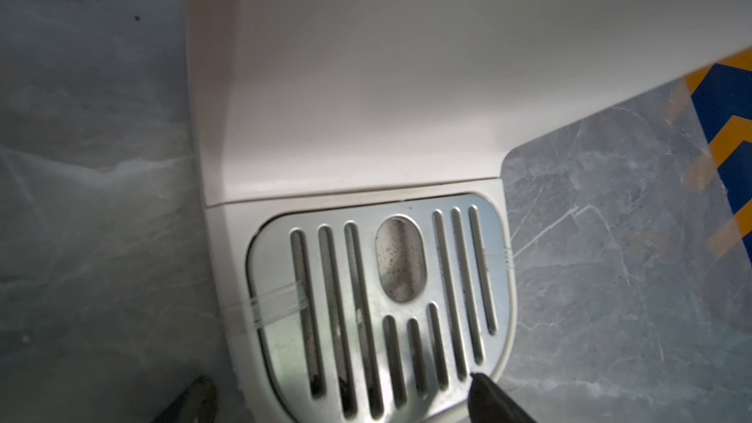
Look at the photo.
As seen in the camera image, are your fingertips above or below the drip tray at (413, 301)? Below
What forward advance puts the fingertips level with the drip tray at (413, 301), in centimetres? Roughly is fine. 2 cm
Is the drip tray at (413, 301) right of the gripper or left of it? Right
